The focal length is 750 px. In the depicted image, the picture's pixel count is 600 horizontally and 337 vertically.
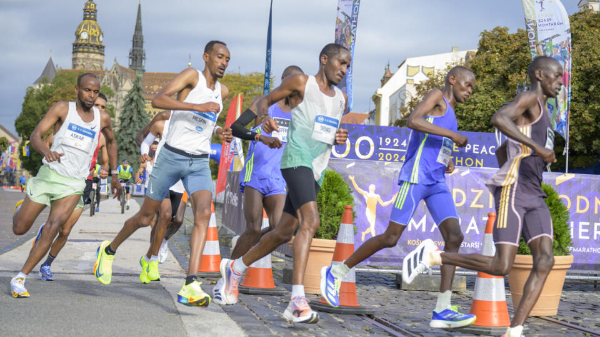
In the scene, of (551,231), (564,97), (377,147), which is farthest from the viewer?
(377,147)

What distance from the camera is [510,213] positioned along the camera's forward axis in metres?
5.05

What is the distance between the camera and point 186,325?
5082mm

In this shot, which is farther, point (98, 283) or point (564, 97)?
point (564, 97)

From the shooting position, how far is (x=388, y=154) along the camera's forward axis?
1966 centimetres

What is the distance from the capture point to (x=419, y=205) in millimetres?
9016

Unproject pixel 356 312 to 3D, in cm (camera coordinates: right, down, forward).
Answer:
(48, 121, 630)

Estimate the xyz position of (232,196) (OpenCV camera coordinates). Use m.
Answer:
(-1.24, 0.53, 13.86)

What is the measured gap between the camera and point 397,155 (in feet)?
64.1

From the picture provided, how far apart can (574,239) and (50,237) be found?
616 cm

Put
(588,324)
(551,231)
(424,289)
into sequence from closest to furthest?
(551,231) → (588,324) → (424,289)

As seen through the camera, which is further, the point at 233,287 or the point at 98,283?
the point at 98,283

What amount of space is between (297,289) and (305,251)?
32cm

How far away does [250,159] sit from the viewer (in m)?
7.32

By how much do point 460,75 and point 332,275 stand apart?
1925 millimetres

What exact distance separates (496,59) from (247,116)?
38664mm

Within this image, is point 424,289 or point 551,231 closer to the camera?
point 551,231

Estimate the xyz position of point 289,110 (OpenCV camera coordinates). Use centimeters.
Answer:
(-11, -58, 745)

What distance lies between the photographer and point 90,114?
6.91 m

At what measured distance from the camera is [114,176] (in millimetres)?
7621

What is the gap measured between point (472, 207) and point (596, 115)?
29415 mm

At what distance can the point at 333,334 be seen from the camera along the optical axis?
5.17m

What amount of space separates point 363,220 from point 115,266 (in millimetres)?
3029
